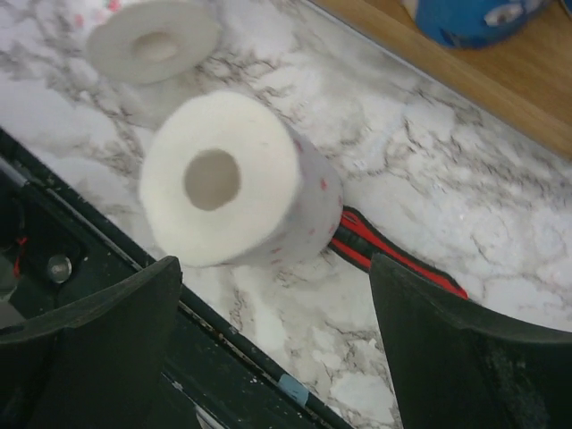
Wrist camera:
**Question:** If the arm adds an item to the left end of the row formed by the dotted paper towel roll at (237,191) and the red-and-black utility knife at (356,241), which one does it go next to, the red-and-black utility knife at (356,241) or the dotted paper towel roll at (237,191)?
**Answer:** The dotted paper towel roll.

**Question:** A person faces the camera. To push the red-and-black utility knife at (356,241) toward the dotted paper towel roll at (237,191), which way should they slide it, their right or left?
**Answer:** Right.

